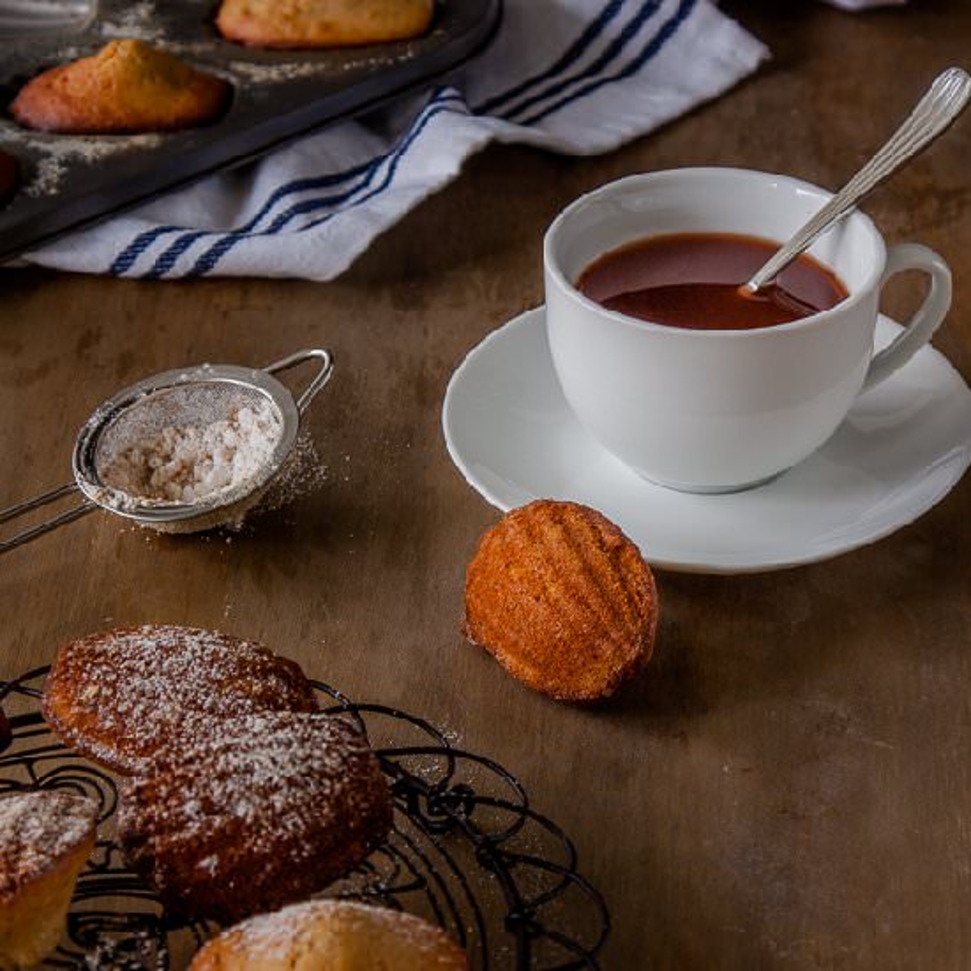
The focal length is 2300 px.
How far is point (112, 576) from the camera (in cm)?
62.9
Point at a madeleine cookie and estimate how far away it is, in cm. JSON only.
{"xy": [163, 689], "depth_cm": 52.3}
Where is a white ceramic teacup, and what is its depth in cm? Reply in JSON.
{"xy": [721, 373], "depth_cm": 58.1}
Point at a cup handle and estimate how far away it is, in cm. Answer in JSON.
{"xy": [922, 316], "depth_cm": 62.4}
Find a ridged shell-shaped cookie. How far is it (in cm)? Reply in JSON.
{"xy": [120, 94], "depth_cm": 81.1}
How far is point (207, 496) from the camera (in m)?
0.624
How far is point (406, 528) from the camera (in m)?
0.639
